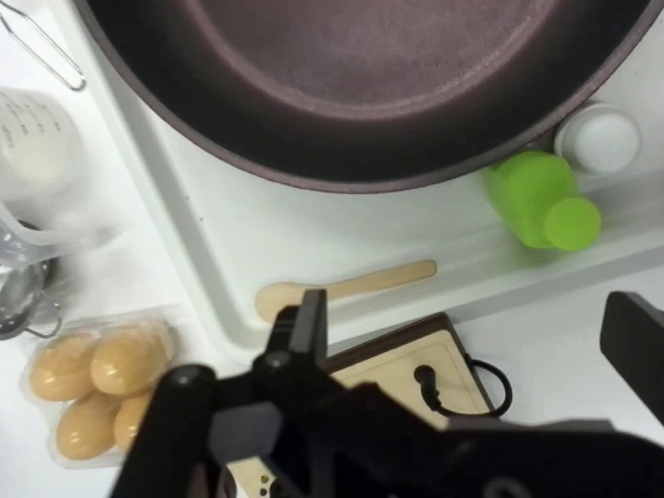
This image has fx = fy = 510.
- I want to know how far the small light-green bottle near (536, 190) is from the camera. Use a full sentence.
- The distance between the lens and the small light-green bottle near (536, 190) is 22.0cm.
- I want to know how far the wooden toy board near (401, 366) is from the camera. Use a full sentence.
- The distance between the lens and the wooden toy board near (401, 366) is 32.2cm.
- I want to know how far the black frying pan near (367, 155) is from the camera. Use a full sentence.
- The distance between the lens and the black frying pan near (367, 155) is 29.1cm.
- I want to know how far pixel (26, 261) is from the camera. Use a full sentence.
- The distance between the lens and pixel (26, 261) is 31.1cm.
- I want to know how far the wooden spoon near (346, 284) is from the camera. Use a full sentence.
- The distance between the lens and the wooden spoon near (346, 284) is 34.3cm.
